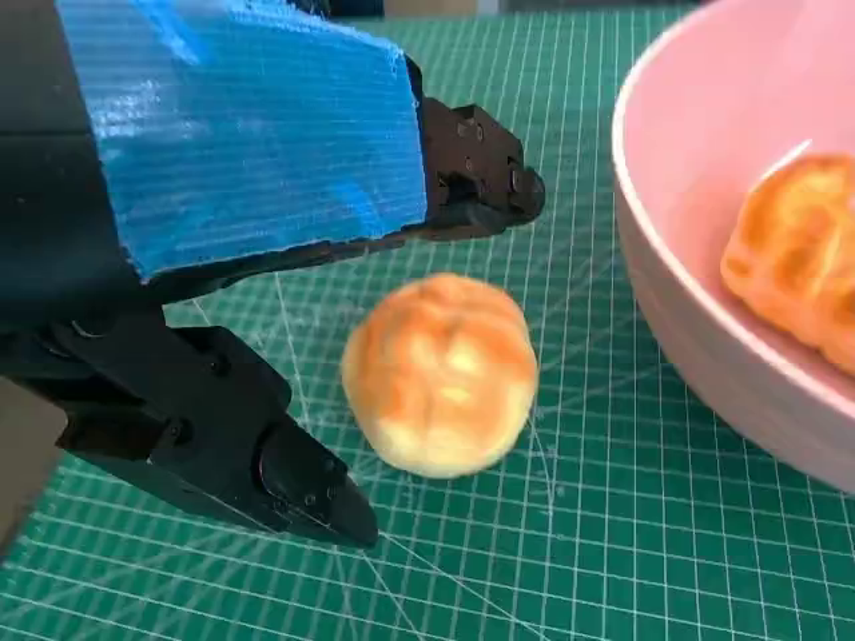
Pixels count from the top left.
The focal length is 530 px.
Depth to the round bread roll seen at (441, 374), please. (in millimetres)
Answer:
175 millimetres.
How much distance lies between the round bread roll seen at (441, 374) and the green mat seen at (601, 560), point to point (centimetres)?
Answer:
8.6 centimetres.
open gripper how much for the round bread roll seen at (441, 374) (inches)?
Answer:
2.8 inches.
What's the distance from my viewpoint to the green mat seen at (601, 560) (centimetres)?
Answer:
18.0 centimetres.
